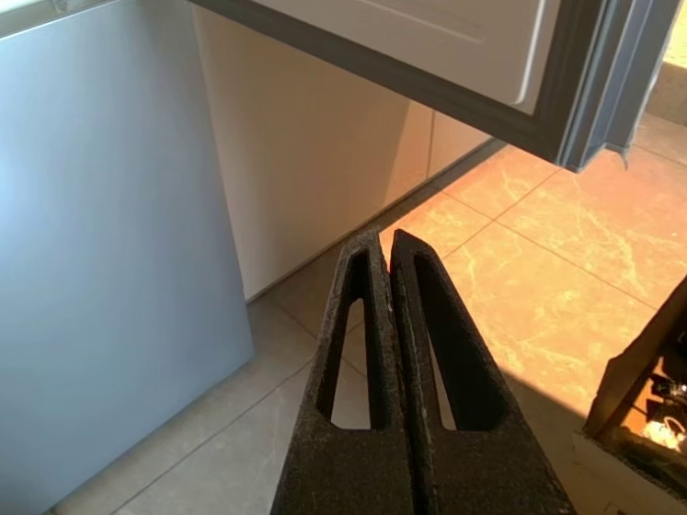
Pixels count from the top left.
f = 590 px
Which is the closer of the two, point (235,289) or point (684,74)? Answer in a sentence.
Point (684,74) is the nearer one.
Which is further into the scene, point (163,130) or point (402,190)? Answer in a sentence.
That's point (402,190).
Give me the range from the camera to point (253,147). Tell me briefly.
Depth: 100.9 cm.
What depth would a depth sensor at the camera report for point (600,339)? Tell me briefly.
Looks like 124.1 cm.
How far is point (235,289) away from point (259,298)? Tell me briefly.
~28.8 cm
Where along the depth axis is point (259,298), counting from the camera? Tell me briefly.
133.8 cm from the camera.
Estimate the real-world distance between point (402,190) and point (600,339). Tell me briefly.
Approximately 55.4 cm.
